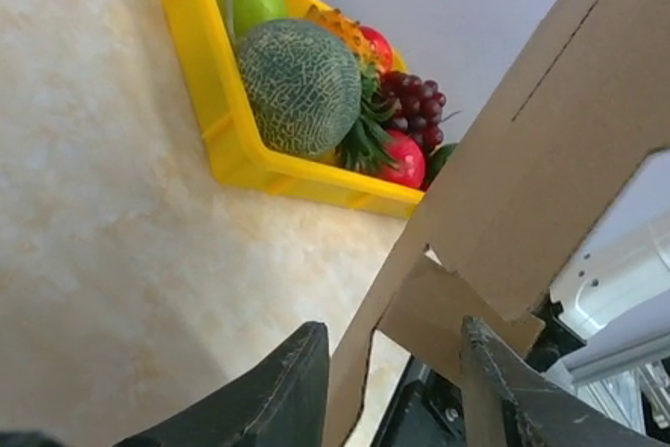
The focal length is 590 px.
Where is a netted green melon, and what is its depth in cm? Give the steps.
Location: (300, 73)
Endpoints: (283, 19), (326, 152)
Size in pixels = √((326 − 283)² + (152 − 19)²) = 140 px
Physical size ≈ 11.1 cm
Depth = focal length × physical size ÷ size in pixels = 590 × 11.1 ÷ 140 = 46.8 cm
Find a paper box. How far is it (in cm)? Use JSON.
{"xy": [661, 14], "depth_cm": 12.4}
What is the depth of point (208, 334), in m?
0.408
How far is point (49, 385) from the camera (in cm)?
30.6
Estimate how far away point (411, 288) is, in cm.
17.5
